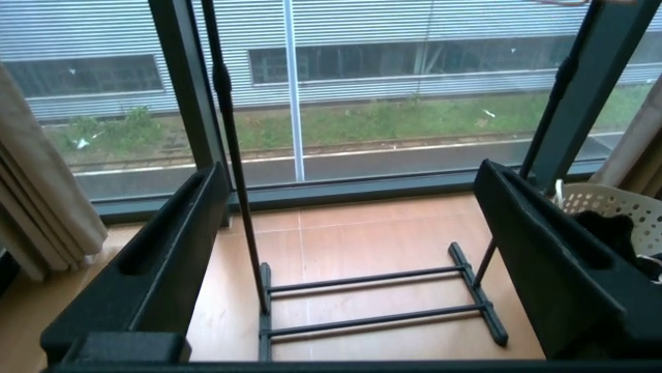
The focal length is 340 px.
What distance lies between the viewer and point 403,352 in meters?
1.038

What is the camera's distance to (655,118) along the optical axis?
3.849ft

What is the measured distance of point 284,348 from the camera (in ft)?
3.436

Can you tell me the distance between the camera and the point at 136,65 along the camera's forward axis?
1.159 metres

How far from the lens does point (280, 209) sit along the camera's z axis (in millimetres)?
1509

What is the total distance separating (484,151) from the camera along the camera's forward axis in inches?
61.33
